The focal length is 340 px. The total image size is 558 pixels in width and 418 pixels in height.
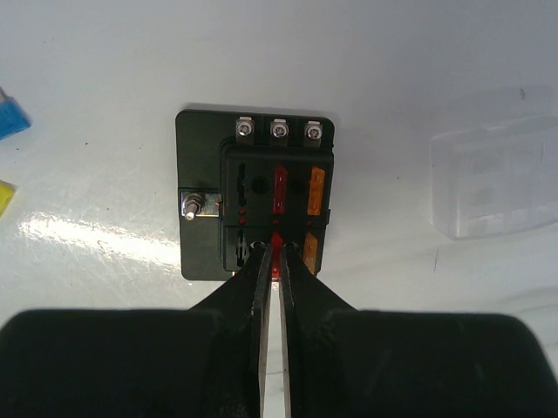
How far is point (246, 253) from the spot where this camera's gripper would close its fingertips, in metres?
0.013

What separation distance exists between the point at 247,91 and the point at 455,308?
170 millimetres

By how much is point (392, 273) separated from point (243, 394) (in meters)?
0.147

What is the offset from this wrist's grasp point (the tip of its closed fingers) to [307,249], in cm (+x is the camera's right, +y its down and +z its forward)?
(1.7, -0.1, 0.6)

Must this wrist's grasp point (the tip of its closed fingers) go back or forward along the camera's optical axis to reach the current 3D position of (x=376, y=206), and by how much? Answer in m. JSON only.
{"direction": "forward", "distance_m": 0.025}

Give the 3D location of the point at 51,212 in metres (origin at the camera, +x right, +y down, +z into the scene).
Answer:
(-0.110, 0.000, 0.162)

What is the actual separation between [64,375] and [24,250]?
17.6 centimetres

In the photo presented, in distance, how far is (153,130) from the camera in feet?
0.497

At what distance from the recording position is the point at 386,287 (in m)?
0.193

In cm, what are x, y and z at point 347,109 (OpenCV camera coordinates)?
(3.0, -4.6, 15.5)

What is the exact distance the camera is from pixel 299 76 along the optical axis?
5.82 inches

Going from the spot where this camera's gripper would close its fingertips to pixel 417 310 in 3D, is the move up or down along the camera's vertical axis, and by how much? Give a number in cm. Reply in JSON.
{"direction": "down", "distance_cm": 4.1}

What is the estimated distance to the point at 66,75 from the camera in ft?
0.462

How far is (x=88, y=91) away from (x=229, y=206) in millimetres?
77

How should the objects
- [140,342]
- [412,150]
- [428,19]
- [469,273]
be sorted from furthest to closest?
[469,273], [412,150], [428,19], [140,342]

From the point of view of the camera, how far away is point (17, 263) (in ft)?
0.560

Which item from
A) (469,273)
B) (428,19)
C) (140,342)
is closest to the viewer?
(140,342)

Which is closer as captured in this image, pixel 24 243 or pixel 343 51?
pixel 343 51

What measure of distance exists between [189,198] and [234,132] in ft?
0.121

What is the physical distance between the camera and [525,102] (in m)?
0.159

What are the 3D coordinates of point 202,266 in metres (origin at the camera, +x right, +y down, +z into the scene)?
(-0.040, 0.028, 0.173)

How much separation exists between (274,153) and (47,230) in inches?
4.66

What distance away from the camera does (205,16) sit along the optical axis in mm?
137

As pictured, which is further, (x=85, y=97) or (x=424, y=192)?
(x=424, y=192)

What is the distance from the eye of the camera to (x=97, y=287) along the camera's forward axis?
0.179 metres

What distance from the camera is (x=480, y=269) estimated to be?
193 mm

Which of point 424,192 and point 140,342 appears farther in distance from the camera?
point 424,192
